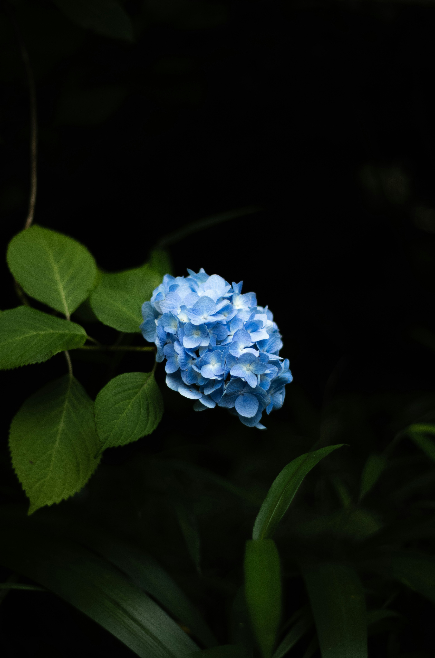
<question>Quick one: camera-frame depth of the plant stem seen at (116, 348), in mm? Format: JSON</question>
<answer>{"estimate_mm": 411}</answer>
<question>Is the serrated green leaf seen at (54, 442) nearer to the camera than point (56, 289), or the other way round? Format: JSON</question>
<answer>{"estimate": "serrated green leaf seen at (54, 442)"}</answer>
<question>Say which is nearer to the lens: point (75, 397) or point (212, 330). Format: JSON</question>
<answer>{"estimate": "point (212, 330)"}</answer>
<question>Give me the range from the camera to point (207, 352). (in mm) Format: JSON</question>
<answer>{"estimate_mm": 358}</answer>
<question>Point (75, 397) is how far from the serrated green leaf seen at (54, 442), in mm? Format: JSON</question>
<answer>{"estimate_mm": 44}</answer>
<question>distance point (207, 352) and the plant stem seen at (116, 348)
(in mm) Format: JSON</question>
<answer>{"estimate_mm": 97}</answer>
